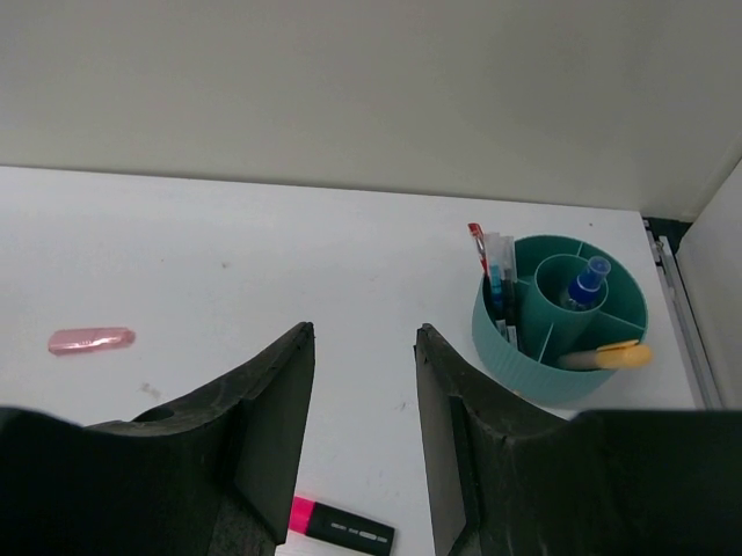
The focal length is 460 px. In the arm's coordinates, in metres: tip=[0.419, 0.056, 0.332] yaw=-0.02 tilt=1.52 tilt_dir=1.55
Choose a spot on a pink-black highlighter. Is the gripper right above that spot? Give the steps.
Pink-black highlighter: pixel (315, 520)
Spot straight below the gripper: (387, 513)
Gap right in the image ≈ -0.061 m
Gap up in the image ≈ -0.009 m
Image right, in the arm's axes = (cos(yaw), sin(yaw)) = (cos(-0.02), sin(-0.02)) = (1.000, -0.020)
Image up, in the arm's axes = (-sin(yaw), cos(yaw)) = (0.020, 1.000)
Move = gap right · image right + gap up · image up = -0.061 · (1.000, -0.020) + (-0.009) · (0.020, 1.000) = (-0.061, -0.008) m
Target = tip + move = (0.419, 0.056) + (-0.061, -0.008) = (0.358, 0.048) m
Length of the move = √((-0.061)² + (-0.008)²) = 0.062 m
Lined up (within 0.02 m)? 0.062 ≥ 0.02, so no
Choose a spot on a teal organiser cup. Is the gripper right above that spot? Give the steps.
Teal organiser cup: pixel (552, 330)
Spot straight below the gripper: (387, 513)
Gap right in the image ≈ 0.147 m
Gap up in the image ≈ 0.131 m
Image right, in the arm's axes = (cos(yaw), sin(yaw)) = (cos(-0.02), sin(-0.02)) = (1.000, -0.020)
Image up, in the arm's axes = (-sin(yaw), cos(yaw)) = (0.020, 1.000)
Move = gap right · image right + gap up · image up = 0.147 · (1.000, -0.020) + 0.131 · (0.020, 1.000) = (0.150, 0.128) m
Target = tip + move = (0.419, 0.056) + (0.150, 0.128) = (0.569, 0.184) m
Length of the move = √(0.150² + 0.128²) = 0.197 m
Lined up (within 0.02 m)? 0.197 ≥ 0.02, so no
